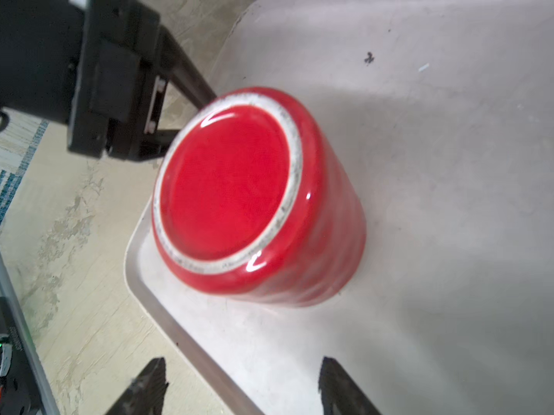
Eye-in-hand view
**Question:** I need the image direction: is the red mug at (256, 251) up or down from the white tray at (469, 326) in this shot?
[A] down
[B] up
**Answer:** [B] up

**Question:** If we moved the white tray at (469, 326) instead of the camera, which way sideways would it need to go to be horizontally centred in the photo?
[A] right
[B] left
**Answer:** [B] left

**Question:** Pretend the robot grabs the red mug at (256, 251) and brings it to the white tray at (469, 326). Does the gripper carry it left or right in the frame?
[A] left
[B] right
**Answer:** [B] right

